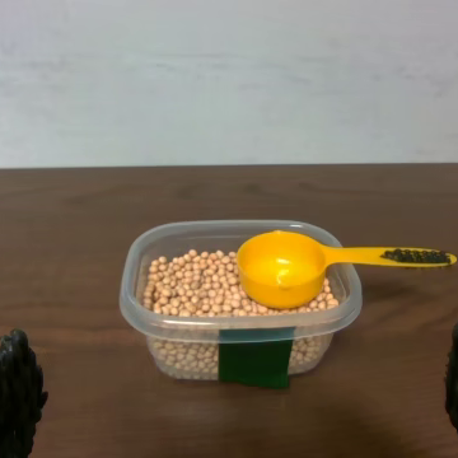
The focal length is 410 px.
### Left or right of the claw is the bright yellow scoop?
right

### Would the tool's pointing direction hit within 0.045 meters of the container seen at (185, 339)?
No.

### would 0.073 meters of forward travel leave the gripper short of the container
Yes.

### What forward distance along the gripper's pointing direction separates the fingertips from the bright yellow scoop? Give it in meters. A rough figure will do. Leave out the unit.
0.20

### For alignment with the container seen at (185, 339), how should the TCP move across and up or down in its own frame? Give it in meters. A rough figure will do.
0.03 to the left, then 0.09 down

